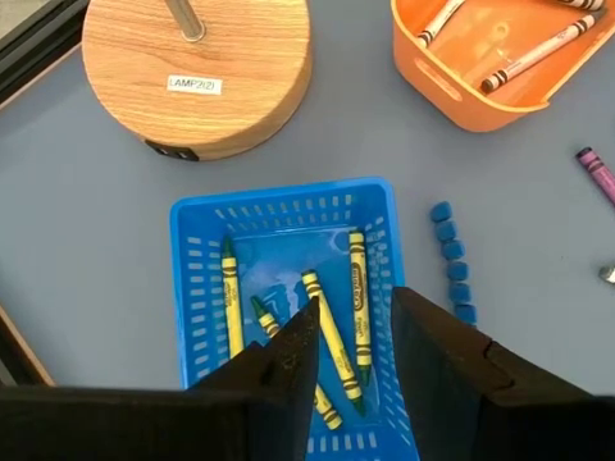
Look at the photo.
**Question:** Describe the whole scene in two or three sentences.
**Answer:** A blue plastic basket holding yellow and green crayons sits on a grey surface, with dark gripper fingers reaching over it from the bottom. A round wooden base with a label and a metal post is at the top left, and an orange container with more crayons is at the top right. A short row of blue beads and a pinkish-purple crayon lie on the surface to the right.

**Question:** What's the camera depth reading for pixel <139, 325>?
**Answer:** about 0.26 m

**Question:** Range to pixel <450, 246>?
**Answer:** about 0.25 m

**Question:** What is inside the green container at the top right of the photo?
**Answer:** It's orange, and holds crayons.

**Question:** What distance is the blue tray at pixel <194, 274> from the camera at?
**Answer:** about 0.22 m

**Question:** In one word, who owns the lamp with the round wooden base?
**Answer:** Unknown

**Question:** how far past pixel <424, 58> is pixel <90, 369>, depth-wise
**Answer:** about 0.04 m

